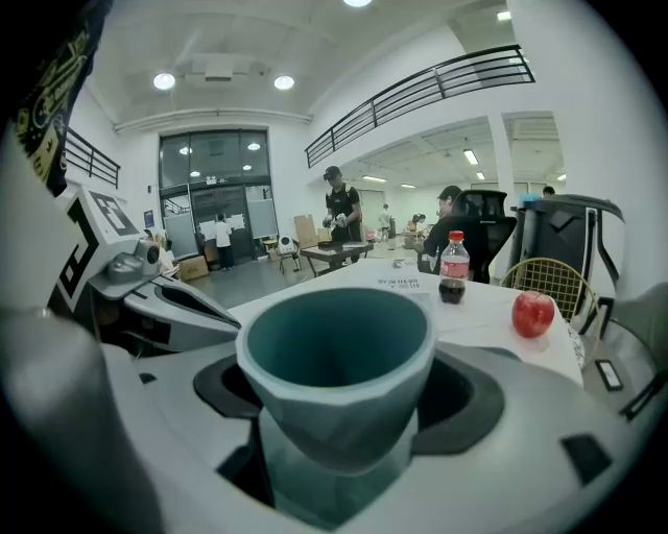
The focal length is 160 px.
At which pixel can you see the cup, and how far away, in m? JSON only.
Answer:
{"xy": [336, 360], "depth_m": 0.100}

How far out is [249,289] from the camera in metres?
2.54

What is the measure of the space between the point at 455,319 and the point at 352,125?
465.1 cm

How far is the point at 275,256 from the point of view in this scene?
179.85 inches

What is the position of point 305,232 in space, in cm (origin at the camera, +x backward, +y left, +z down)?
(-537.0, 117.0, -109.8)

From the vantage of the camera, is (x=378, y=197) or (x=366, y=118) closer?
(x=366, y=118)

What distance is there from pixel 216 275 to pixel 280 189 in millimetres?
3325

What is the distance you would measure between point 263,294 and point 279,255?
1.12 metres

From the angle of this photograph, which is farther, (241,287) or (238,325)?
(241,287)

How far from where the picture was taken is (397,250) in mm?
4932

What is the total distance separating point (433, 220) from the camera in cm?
502.1

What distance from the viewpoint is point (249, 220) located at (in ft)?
15.15

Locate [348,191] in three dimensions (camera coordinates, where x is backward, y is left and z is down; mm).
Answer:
(-1797, -110, -867)

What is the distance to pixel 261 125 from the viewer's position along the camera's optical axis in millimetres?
3920

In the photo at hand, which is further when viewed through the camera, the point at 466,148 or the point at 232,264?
the point at 232,264

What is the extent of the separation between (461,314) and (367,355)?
29.4cm

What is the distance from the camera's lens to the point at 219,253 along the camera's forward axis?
4.14 m

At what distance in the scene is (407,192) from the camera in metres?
5.37
